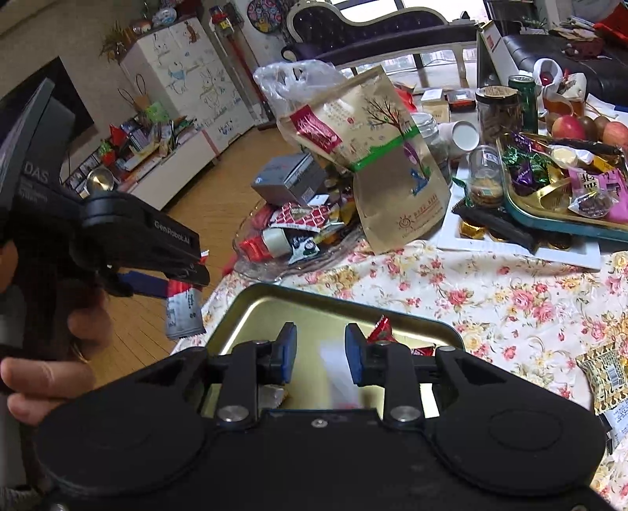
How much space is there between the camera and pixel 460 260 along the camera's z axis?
0.312m

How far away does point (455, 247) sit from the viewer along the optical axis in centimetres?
33.7

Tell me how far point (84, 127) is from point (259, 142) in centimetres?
139.7

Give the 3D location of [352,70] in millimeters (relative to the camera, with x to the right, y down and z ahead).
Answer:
(283, -1704, 2261)

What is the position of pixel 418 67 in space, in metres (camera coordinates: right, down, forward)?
(0.865, -1.695, 2.098)

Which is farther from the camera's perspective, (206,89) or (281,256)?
(206,89)

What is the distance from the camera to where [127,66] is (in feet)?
5.107

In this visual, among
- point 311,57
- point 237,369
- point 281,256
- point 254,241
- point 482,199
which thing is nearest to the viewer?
point 237,369

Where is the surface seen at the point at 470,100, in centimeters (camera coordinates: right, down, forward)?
(33.2, -35.0, 52.3)

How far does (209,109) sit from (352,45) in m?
1.223

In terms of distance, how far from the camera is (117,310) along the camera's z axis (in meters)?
1.181

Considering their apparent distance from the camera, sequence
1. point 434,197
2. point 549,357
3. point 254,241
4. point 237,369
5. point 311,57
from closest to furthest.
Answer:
point 237,369 → point 549,357 → point 434,197 → point 254,241 → point 311,57

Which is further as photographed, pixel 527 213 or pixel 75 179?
pixel 75 179

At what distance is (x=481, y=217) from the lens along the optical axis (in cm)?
34.3

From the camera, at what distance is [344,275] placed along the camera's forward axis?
14.76 inches

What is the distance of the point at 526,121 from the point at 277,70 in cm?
43.9

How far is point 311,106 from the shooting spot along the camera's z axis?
1.124 ft

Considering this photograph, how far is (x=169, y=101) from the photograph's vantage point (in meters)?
1.728

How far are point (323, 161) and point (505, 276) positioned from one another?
33.9cm

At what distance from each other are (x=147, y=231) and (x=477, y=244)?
1.121 feet

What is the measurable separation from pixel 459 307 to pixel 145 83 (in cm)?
246.0

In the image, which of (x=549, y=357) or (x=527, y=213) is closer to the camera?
(x=549, y=357)

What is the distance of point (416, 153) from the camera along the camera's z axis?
1.227ft
